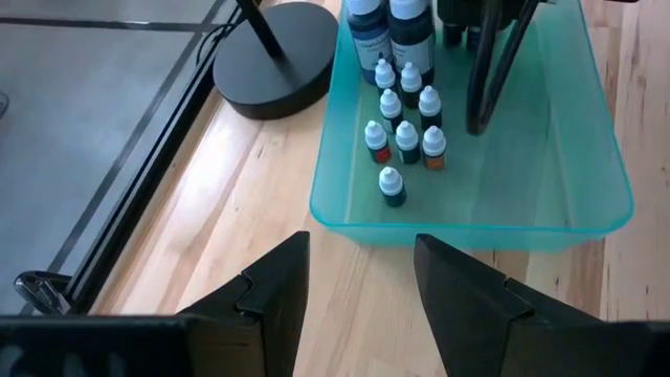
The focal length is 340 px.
How much distance separates the camera from the spot at pixel (573, 67)?
From the look of it, the spot at pixel (573, 67) is 259 millimeters from the camera.

Is the small food coloring bottles located at (406, 131) nearer the camera than the spot at pixel (49, 204), or is it the reverse?
In the comparison between the small food coloring bottles located at (406, 131) and the spot at pixel (49, 204), the closer to the camera is the small food coloring bottles located at (406, 131).

How far into the scene is the spot at pixel (265, 37), counting from the camera?
The spot at pixel (265, 37) is at a depth of 353 millimeters.

Can you measure the small food coloring bottles located at (406, 131) to the spot at pixel (146, 122)?
The distance of the small food coloring bottles located at (406, 131) from the spot at pixel (146, 122) is about 1931 millimeters.

